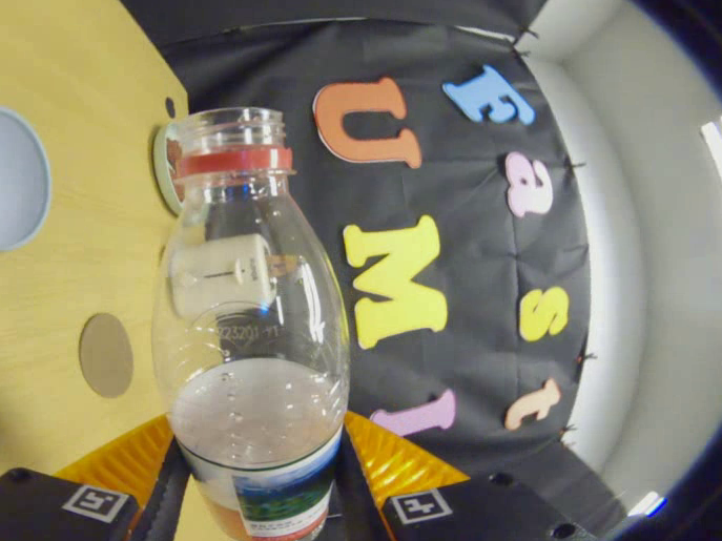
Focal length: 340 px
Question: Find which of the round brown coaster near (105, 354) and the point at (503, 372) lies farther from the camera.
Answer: The point at (503, 372).

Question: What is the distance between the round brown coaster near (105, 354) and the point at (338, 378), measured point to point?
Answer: 14.3 inches.

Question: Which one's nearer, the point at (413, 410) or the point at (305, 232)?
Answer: The point at (305, 232).

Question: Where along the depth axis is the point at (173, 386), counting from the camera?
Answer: 3.3 inches.

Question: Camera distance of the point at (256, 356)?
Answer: 3.3 inches.

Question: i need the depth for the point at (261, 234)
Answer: 3.4 inches.

